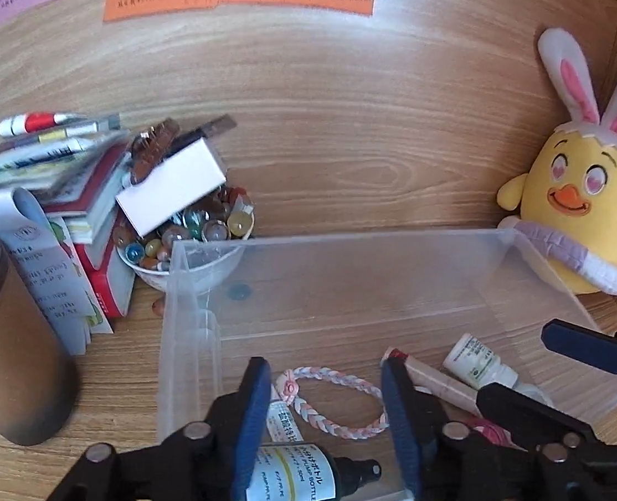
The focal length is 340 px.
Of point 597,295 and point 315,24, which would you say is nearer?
point 315,24

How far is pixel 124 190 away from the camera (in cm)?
20.2

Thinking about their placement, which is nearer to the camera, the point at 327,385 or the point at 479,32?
the point at 327,385

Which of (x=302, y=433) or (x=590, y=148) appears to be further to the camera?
(x=590, y=148)

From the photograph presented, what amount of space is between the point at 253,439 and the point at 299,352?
0.476ft

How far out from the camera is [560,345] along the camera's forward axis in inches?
5.66

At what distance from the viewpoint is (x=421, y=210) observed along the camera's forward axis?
1.180ft

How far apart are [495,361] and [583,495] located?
0.163 m

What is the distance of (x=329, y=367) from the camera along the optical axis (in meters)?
0.222

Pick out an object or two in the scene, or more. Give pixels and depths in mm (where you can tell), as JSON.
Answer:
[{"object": "clear plastic bin", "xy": [173, 322]}, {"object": "green spray bottle", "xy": [288, 493], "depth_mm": 104}, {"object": "yellow chick plush", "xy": [588, 199], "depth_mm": 231}, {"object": "braided bracelet", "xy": [333, 398]}]

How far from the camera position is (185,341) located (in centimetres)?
16.9

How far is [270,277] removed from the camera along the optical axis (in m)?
0.224

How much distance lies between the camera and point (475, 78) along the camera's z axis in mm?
271

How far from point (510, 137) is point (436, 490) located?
37.2 cm

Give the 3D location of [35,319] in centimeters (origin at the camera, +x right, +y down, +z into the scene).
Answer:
(-16.4, 3.6, 15.2)

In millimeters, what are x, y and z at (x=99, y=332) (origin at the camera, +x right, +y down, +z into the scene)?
(-165, 61, 226)

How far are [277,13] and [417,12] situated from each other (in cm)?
11.6

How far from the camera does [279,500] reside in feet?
0.331
